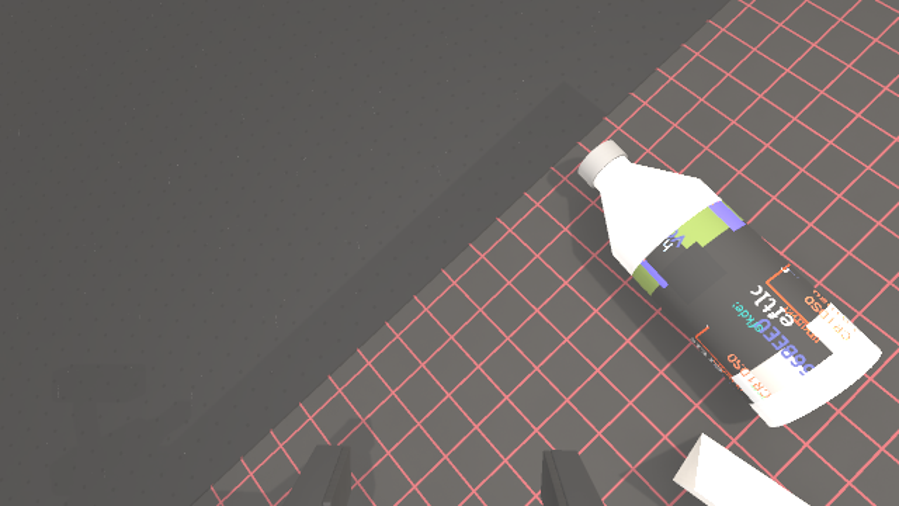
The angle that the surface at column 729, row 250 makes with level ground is 8°.
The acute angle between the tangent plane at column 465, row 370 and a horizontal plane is 0°.
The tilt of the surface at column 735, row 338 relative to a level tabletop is 44°.
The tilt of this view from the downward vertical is 21°.
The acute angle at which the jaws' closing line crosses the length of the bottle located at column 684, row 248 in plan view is 53°.
